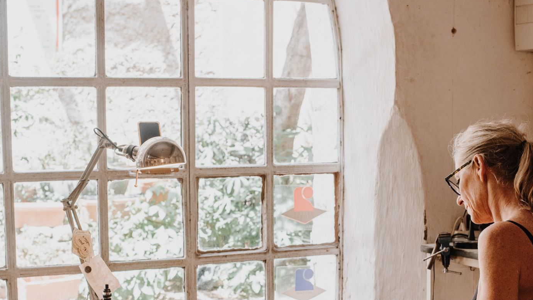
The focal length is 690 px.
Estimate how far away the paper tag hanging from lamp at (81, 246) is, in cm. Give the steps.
Edge pixels: (79, 229), (84, 260)
Physical size ~ 12.6 cm
Size in the image = sqrt((84 - 79)**2 + (260 - 229)**2) = 31 px
Distance = focal length * physical size / size in the image = 690 * 12.6 / 31 = 280.5 cm
